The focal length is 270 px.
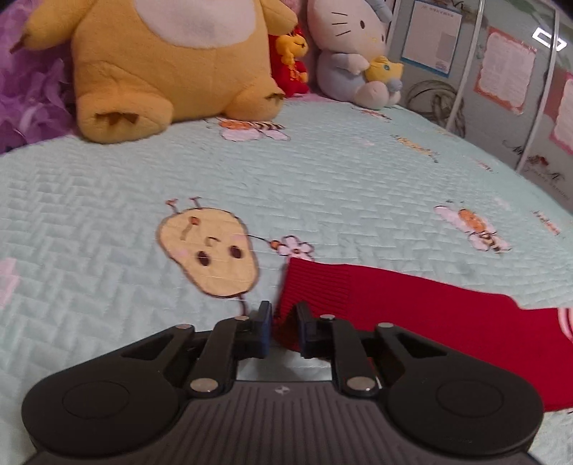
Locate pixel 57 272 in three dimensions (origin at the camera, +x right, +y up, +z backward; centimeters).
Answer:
(-16.7, -2.2, -14.4)

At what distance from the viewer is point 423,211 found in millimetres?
303

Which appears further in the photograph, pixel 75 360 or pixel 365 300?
pixel 365 300

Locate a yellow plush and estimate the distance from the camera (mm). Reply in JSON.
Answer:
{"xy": [160, 72], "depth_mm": 308}

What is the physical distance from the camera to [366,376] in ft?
0.209

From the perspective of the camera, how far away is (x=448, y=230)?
282 mm

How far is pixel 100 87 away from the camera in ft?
0.884

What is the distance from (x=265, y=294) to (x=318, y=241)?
7.4 cm

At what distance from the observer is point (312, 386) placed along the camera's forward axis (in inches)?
2.44

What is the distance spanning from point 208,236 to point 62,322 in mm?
130

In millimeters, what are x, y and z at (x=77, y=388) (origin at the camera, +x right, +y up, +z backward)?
(-58, -41, -49)

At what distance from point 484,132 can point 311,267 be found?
7.246ft

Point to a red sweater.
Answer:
(412, 304)

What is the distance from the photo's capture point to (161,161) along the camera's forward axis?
28.4cm

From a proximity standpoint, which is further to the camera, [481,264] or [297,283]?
[481,264]

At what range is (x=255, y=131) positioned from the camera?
0.409m

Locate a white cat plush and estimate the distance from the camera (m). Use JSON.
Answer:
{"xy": [351, 54], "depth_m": 0.774}

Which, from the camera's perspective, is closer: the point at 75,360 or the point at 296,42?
the point at 75,360

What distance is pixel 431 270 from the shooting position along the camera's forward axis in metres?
0.220

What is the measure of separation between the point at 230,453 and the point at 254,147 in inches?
14.27

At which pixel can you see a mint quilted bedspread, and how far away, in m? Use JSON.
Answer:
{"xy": [107, 215], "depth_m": 0.200}
